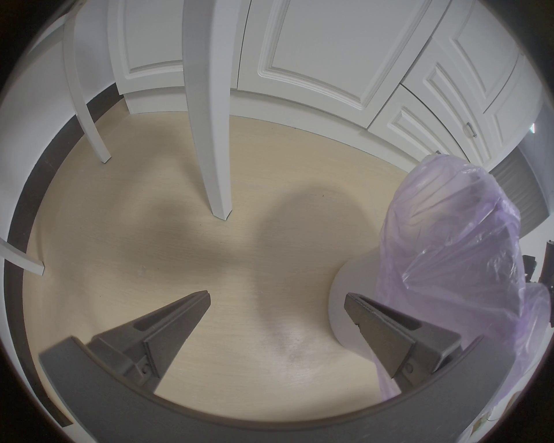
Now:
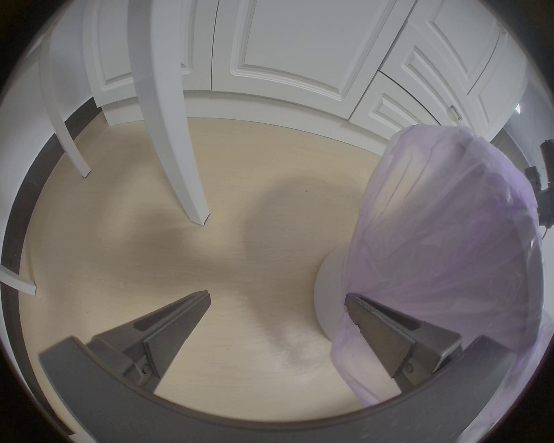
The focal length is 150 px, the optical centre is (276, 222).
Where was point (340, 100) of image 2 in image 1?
[361, 109]
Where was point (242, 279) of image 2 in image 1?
[259, 274]
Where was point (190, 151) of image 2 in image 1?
[226, 151]
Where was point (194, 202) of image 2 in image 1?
[222, 199]
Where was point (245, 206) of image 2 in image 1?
[266, 206]
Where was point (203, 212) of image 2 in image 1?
[227, 208]
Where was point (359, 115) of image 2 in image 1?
[377, 125]
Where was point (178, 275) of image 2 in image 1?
[198, 266]
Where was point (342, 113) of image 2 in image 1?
[362, 122]
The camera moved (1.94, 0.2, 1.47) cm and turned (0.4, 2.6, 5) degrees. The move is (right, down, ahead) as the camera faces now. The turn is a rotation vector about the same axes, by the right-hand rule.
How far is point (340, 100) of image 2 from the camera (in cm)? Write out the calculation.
Same point in image 1: (361, 109)
Lens distortion: too large to triangulate
Estimated depth ≈ 32.9 cm
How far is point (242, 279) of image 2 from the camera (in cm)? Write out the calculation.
Same point in image 1: (259, 274)
Lens distortion: small
Without the rotation = (259, 274) rotated by (-0.4, -2.6, -5) degrees = (257, 277)
Shift in x = 257 - 242 = 15 px
Pixels from centre = 257 - 276 = -19 px
Depth = (focal length · move right - pixels from centre · move ahead) / shift = (150 · 1.94 - (-19) · 1.47) / 15 = (291 - (-27.93)) / 15 = 318.93 / 15 = 21.3 cm
